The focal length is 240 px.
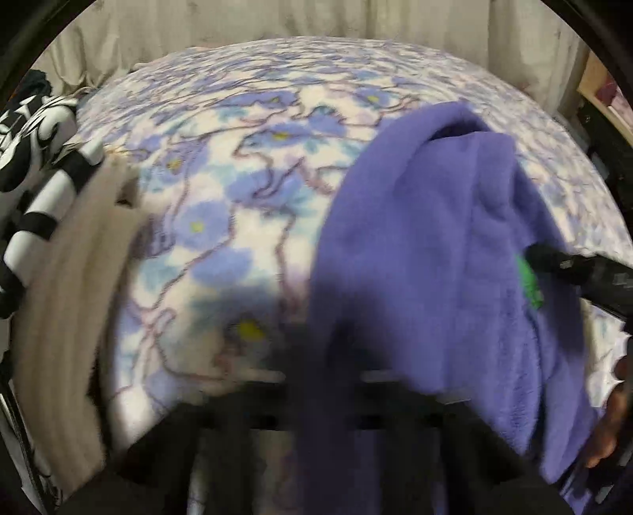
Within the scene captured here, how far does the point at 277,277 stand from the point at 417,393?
86mm

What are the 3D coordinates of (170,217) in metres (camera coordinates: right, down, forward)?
(-0.098, -0.035, 0.143)

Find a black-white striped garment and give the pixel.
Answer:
(39, 164)

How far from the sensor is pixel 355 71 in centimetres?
26.2

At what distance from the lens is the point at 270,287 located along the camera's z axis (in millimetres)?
123

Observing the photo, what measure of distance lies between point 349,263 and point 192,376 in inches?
3.83

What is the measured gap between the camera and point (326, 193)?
0.15 m

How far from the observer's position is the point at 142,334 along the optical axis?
0.11 meters

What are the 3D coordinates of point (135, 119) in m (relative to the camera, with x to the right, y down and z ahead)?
(-0.236, -0.196, 0.210)

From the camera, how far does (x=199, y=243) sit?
0.13m

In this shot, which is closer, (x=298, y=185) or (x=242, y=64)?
(x=298, y=185)

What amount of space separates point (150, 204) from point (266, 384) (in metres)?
0.16

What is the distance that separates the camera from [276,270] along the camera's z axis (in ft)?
0.41

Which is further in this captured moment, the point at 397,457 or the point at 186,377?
the point at 186,377

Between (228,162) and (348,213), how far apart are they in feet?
0.35

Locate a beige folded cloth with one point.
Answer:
(67, 316)

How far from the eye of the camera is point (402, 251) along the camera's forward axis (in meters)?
0.12

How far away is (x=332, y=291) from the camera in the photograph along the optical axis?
0.373 ft

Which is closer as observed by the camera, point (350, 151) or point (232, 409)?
point (232, 409)
